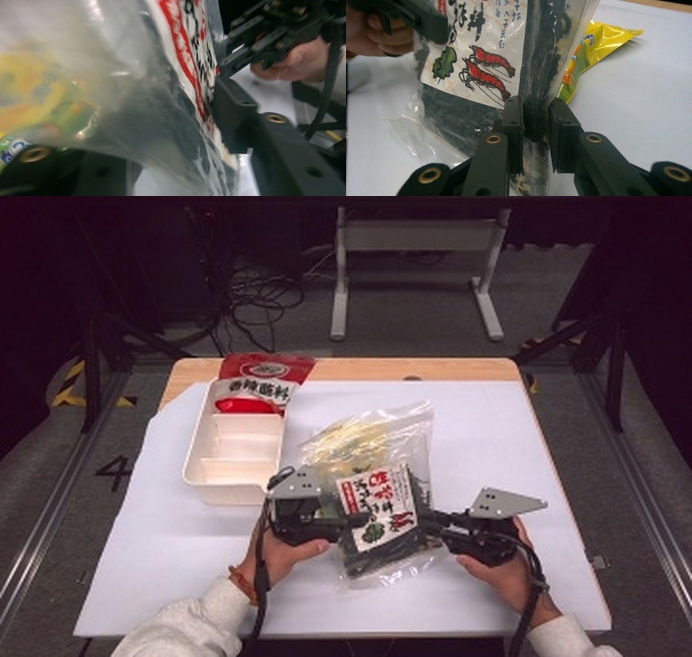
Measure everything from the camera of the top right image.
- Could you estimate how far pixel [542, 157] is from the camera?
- That's 90 millimetres.
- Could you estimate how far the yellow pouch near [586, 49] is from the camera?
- That's 211 millimetres.
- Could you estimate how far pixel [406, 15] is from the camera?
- That's 136 millimetres.
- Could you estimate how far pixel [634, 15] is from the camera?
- That's 319 millimetres.
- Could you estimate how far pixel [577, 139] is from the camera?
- That's 75 millimetres.
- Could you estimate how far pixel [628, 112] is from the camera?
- That's 173 millimetres.
